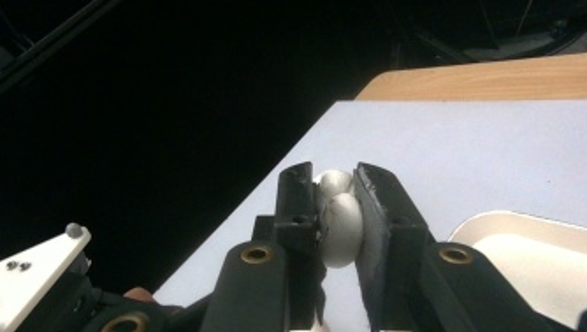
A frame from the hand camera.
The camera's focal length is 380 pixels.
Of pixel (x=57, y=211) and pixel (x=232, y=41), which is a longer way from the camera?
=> That would be pixel (x=232, y=41).
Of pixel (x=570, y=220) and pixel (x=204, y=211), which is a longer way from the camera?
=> That would be pixel (x=204, y=211).
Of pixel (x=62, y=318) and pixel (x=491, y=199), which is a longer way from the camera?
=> That would be pixel (x=491, y=199).
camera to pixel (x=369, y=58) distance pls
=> Estimated at 132 centimeters.
